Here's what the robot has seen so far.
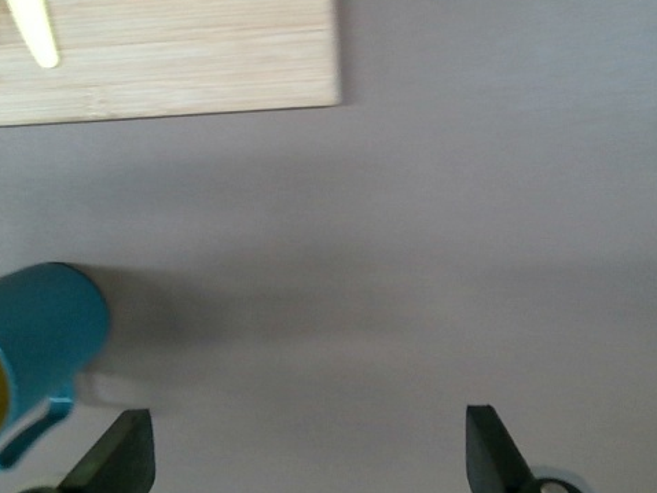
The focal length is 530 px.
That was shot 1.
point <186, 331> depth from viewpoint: 35.8 cm
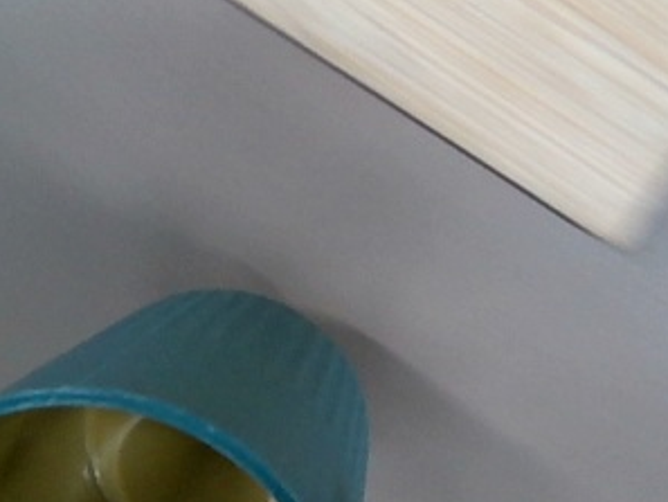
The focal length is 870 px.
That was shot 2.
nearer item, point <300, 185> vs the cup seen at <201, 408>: the cup seen at <201, 408>
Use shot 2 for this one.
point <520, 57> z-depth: 22.0 cm
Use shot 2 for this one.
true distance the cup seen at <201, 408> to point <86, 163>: 12.9 cm
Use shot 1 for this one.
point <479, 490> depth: 13.6 cm
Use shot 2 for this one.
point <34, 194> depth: 25.1 cm
